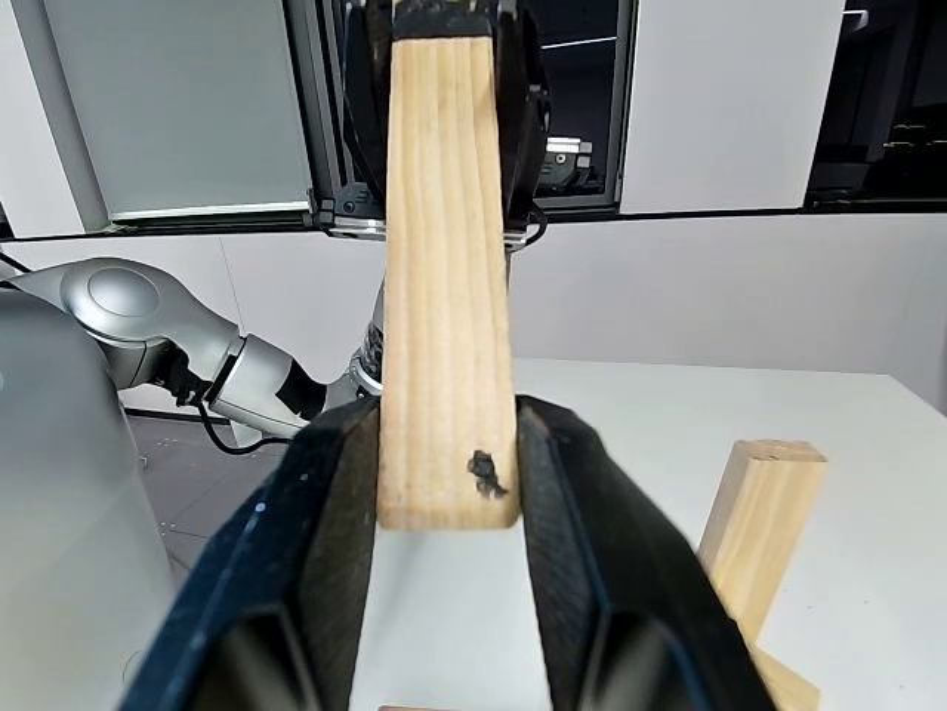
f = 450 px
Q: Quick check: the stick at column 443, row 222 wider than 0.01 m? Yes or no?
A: yes
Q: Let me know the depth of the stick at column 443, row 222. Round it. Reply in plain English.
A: Along the camera's viewing axis, the stick at column 443, row 222 is 11 cm out.
